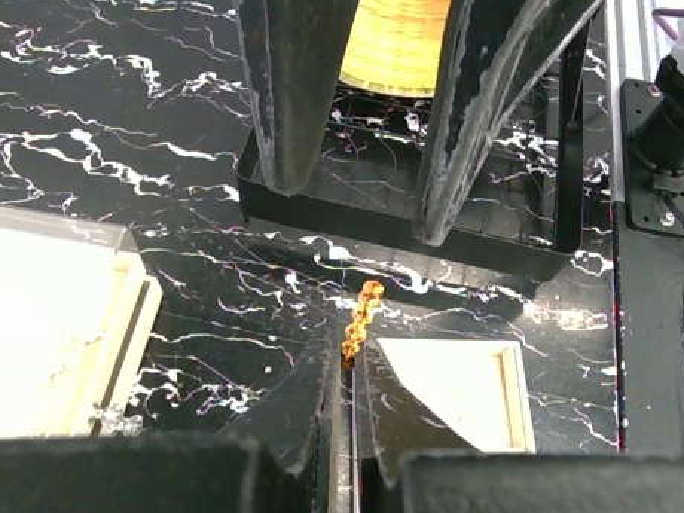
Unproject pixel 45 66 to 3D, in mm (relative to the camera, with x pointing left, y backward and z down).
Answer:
(300, -597, -192)

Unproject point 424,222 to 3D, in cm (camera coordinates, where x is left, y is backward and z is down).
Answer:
(-1.6, -11.2, -0.7)

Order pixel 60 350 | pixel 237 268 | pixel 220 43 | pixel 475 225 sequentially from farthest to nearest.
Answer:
pixel 220 43, pixel 475 225, pixel 237 268, pixel 60 350

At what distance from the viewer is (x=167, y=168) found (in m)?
0.548

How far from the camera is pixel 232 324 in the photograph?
1.573 ft

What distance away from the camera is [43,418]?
391mm

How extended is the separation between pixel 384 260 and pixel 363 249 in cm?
2.2

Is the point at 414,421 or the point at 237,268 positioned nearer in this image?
the point at 414,421

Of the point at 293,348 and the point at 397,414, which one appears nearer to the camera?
the point at 397,414

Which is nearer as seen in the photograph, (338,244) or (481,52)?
(481,52)

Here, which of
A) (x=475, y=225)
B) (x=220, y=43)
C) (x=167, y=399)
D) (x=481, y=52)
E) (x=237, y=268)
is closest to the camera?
(x=481, y=52)

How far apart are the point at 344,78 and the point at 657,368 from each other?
383mm

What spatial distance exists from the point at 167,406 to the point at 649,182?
1.641 ft

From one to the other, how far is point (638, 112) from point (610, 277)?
0.214 meters

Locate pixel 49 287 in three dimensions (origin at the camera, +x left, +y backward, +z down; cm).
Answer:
(21.5, -43.1, 2.3)

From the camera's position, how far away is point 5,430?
15.19 inches

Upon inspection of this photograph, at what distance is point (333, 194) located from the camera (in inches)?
21.62

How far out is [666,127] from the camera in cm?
54.6

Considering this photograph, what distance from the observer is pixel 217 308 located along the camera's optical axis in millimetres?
486

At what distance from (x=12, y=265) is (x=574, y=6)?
433mm

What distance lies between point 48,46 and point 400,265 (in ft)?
1.410

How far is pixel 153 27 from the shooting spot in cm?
63.4

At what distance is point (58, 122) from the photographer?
0.564 metres
